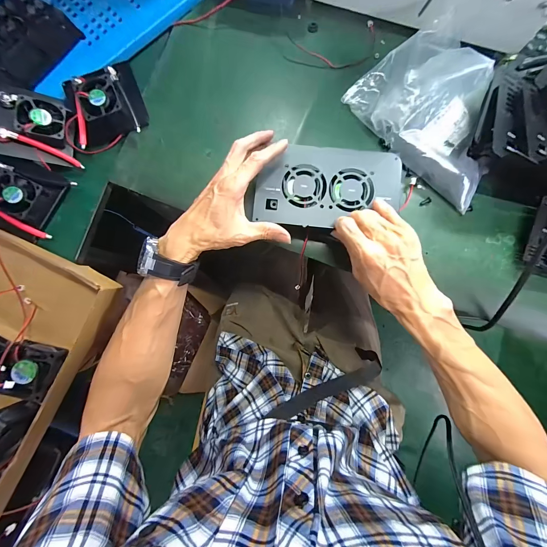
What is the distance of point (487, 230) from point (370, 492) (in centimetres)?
35.5

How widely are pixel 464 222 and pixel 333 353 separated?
0.309m

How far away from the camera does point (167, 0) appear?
403mm

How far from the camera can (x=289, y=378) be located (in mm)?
487

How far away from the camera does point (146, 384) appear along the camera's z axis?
13.41 inches

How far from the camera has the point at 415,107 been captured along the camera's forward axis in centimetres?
34.5

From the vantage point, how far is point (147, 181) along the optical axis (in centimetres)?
38.4

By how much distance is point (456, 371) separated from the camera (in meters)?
0.312

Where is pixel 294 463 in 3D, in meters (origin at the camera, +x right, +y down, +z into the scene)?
(0.021, 0.192, 0.285)

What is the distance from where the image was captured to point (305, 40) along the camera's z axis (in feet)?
1.330

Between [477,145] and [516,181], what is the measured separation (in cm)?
11.3

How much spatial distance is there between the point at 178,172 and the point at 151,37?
0.227 metres

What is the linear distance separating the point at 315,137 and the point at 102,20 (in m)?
0.365

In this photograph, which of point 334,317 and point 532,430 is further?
point 334,317

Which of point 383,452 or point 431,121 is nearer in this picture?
point 431,121

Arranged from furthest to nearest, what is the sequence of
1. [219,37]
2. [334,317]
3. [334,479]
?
[334,317]
[219,37]
[334,479]

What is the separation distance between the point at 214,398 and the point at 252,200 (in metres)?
0.362

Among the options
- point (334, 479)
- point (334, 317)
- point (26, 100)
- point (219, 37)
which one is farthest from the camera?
point (334, 317)

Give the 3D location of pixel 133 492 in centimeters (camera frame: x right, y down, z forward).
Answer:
(-13.9, 21.7, 28.1)

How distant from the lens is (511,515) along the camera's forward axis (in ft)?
0.832

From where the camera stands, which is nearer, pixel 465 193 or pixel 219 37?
pixel 465 193

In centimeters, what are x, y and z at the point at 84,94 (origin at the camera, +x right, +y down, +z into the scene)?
(-24.9, -23.6, 35.5)

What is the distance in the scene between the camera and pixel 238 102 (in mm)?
400
